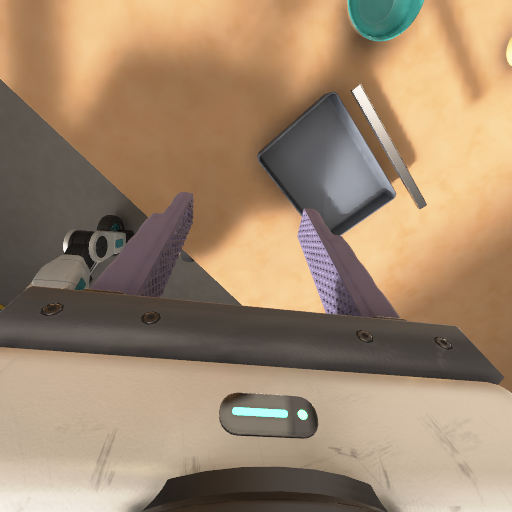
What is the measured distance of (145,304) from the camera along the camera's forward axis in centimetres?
7.5

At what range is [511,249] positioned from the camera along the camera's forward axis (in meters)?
0.617

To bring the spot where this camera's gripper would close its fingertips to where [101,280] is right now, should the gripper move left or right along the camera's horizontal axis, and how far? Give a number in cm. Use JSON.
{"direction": "left", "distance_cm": 4.9}

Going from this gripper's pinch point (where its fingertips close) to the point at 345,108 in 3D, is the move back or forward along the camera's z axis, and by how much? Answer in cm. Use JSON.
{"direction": "forward", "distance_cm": 23.0}

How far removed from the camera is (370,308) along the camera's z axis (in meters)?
0.106

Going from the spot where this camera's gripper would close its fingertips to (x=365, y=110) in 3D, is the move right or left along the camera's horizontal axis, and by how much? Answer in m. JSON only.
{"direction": "right", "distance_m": 0.151}

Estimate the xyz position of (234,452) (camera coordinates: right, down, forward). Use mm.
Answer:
(-4, 33, 46)

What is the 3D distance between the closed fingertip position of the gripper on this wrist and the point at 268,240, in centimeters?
39.2

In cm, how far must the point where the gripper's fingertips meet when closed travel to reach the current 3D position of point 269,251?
40.5

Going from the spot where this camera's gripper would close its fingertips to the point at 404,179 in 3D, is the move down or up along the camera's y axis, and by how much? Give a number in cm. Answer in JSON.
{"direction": "up", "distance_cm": 8.3}

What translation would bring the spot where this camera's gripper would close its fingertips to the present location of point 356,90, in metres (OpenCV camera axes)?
(0.135, -0.182, 0.144)

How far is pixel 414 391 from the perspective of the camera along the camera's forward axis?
0.204ft

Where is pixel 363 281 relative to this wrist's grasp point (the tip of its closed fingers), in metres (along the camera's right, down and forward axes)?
(0.055, 0.042, -0.082)

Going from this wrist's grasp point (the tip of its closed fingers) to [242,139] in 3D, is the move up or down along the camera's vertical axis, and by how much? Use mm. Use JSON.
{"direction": "up", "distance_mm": 184}

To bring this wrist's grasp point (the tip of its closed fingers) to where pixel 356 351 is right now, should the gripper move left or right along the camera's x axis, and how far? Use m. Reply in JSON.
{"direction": "right", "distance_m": 0.033}

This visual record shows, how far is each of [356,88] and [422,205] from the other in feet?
0.659

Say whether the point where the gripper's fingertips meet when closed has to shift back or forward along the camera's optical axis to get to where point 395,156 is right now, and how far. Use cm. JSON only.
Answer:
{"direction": "forward", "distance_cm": 18.2}

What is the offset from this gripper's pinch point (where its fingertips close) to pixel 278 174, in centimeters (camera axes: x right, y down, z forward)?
(4.9, -12.5, 31.6)
